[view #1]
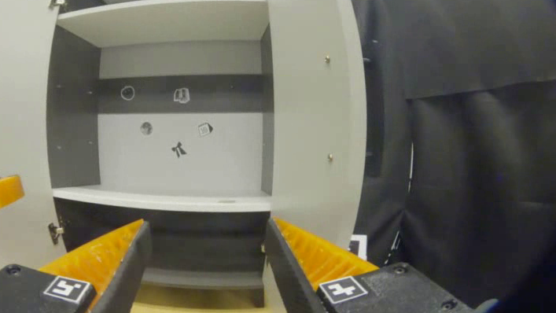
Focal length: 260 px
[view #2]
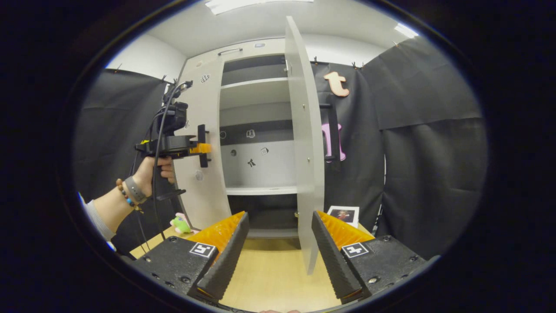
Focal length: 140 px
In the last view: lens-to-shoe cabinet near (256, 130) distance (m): 0.719
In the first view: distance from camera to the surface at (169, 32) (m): 0.507
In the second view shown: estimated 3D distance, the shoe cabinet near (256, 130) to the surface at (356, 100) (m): 0.854
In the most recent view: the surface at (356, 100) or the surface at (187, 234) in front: surface at (187, 234)
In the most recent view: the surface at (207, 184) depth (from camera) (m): 0.436
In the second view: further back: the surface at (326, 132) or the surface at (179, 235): surface at (326, 132)
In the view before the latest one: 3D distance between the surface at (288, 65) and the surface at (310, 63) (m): 0.092
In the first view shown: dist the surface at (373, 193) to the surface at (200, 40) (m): 1.006
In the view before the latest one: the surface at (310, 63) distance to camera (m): 0.259
